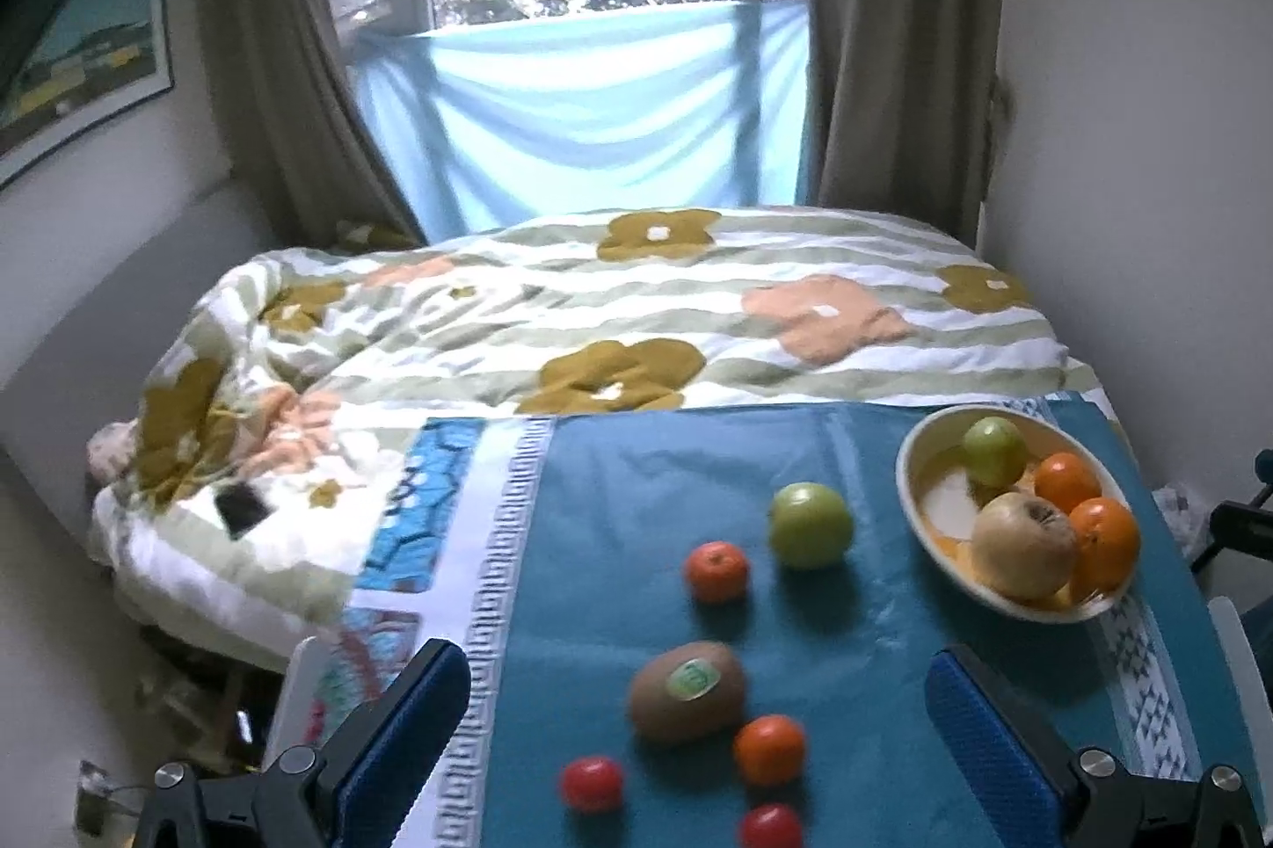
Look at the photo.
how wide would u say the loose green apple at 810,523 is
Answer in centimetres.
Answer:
about 5.2 cm
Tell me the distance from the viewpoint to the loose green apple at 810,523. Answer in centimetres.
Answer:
about 31.2 cm
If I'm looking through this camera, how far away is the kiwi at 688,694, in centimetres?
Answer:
about 25.2 cm
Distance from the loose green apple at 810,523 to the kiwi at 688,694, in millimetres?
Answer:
about 122 mm
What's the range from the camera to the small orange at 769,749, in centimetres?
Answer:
about 23.7 cm
